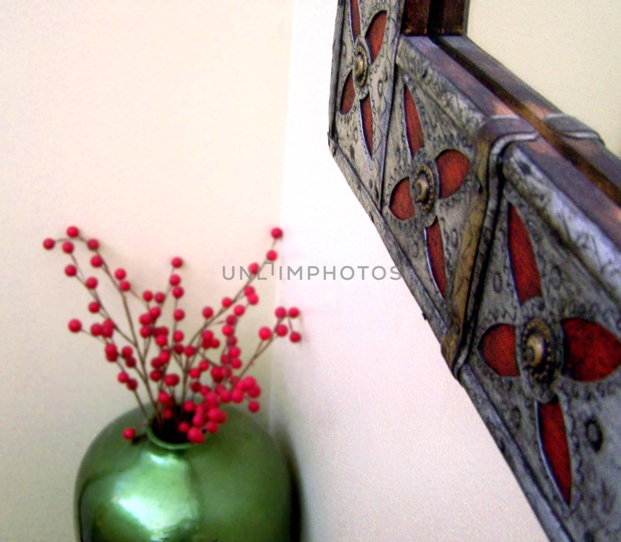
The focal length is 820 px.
**Question:** Please estimate the real-world length of the round metal stud near (538,351), taking its longest visible dimension. Answer in meters. Round it.
**Answer:** 0.03 m

**Question:** Please estimate the real-world length of the red teardrop inlay near (555,445), taking its longest visible dimension. Answer in meters. Round it.
**Answer:** 0.05 m

**Question:** Using depth, how far is the round metal stud near (538,351) from the vase neck opening near (166,436)? Answer in meters. Round it.
**Answer:** 0.50 m

**Question:** Which has the larger distance to the camera, the round metal stud near (538,351) or the vase neck opening?
**Answer:** the vase neck opening

